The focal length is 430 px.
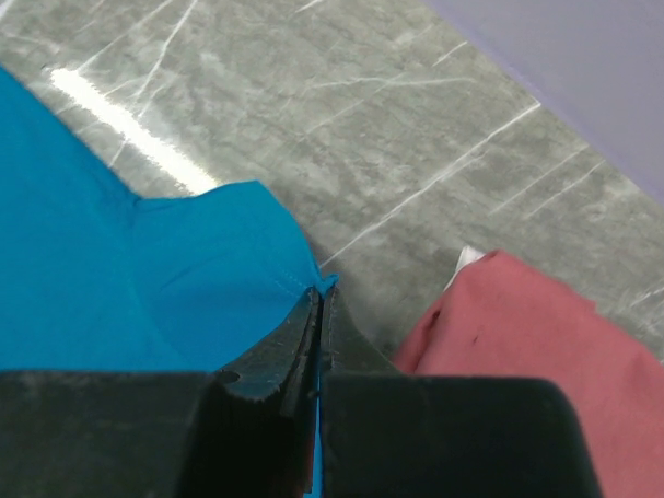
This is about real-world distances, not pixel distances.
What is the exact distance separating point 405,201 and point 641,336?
0.200m

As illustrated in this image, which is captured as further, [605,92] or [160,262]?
[605,92]

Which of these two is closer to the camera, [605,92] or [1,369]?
[1,369]

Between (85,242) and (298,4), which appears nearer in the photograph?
(85,242)

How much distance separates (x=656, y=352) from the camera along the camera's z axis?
0.307 metres

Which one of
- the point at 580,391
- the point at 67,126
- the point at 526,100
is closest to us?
the point at 580,391

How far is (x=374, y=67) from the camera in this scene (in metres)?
0.294

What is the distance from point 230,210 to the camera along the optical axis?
27.3 centimetres

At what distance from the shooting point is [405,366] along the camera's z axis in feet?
0.837

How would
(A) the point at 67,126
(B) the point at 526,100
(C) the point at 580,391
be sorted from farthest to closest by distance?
1. (B) the point at 526,100
2. (A) the point at 67,126
3. (C) the point at 580,391

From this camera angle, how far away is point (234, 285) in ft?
0.873

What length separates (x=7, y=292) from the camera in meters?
0.265

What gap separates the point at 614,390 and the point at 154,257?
0.290m

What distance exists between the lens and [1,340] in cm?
26.4

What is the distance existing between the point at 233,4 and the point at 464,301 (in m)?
0.244

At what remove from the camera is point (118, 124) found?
0.913 feet

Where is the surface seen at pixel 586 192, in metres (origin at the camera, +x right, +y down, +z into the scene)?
(0.184, -0.041, 0.305)

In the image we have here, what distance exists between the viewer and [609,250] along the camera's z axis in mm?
306

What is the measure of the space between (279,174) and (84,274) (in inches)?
5.37

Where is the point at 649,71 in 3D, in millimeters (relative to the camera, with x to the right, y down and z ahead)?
(234, -131, 309)

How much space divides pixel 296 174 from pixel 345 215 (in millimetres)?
42

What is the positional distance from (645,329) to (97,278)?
0.378 m

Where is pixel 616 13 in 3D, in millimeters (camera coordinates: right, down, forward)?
(209, -173, 308)
